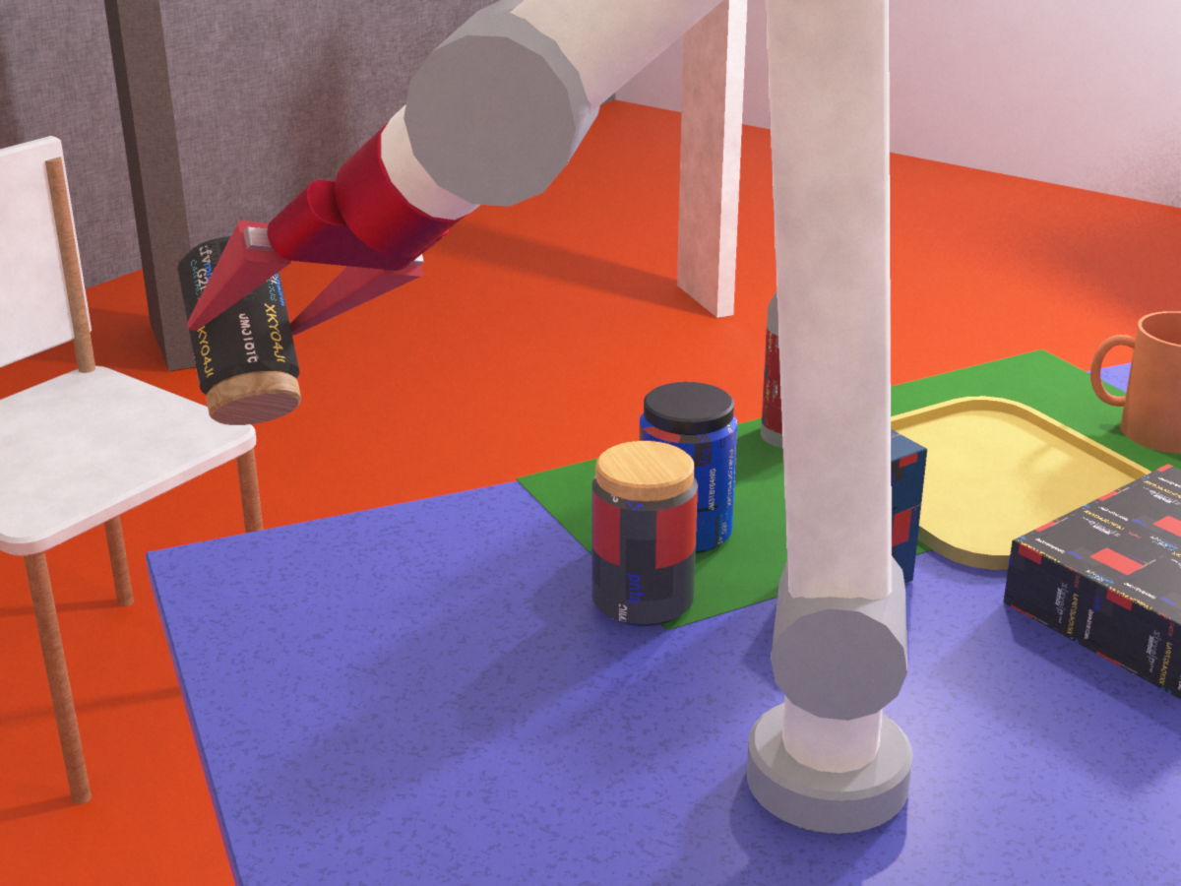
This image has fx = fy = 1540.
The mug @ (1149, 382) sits 147.5 cm from the camera.
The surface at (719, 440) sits 127.5 cm from the camera.
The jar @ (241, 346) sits 94.0 cm from the camera.
